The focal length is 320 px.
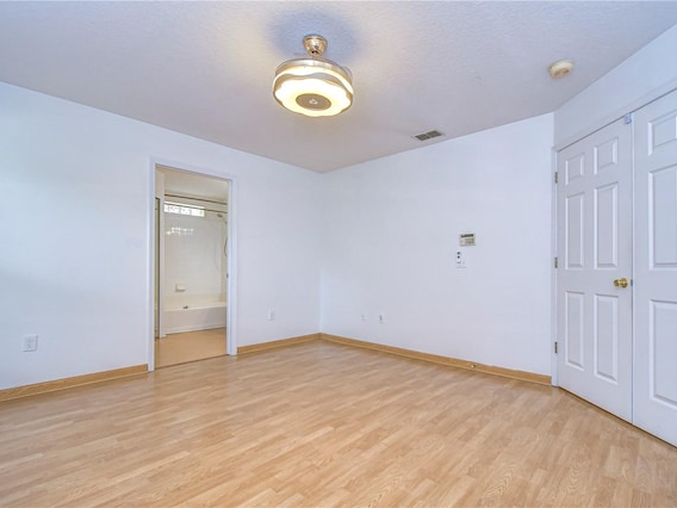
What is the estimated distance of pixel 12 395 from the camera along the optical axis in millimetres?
2741

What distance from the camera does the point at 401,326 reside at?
4.10 meters

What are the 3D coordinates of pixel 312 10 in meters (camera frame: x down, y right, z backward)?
(-1.38, -0.14, -1.84)

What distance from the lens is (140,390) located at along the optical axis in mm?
2904

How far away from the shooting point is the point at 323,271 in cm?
517

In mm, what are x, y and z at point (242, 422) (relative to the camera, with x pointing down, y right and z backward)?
(1156, -652, -2254)

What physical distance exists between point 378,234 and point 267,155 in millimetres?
1842

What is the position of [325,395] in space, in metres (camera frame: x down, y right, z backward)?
(1.19, -0.10, -2.74)

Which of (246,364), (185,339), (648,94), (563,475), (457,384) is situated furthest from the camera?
(185,339)

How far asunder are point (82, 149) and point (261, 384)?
108 inches

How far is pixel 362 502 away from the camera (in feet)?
4.77

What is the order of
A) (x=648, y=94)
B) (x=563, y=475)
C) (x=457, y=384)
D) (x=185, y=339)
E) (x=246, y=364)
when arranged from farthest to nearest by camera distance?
(x=185, y=339)
(x=246, y=364)
(x=457, y=384)
(x=648, y=94)
(x=563, y=475)

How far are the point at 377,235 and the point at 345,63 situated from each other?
244 centimetres

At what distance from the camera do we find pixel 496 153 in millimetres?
3306

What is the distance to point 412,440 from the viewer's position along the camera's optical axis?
77.9 inches

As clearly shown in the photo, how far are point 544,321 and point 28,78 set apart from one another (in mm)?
4821

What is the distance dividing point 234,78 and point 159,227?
11.0 ft

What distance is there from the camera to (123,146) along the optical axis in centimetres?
334

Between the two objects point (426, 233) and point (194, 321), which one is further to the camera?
point (194, 321)

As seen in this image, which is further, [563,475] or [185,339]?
[185,339]

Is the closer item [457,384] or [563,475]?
[563,475]

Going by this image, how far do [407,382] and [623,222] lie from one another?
216cm

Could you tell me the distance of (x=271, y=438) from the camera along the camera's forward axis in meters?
2.04
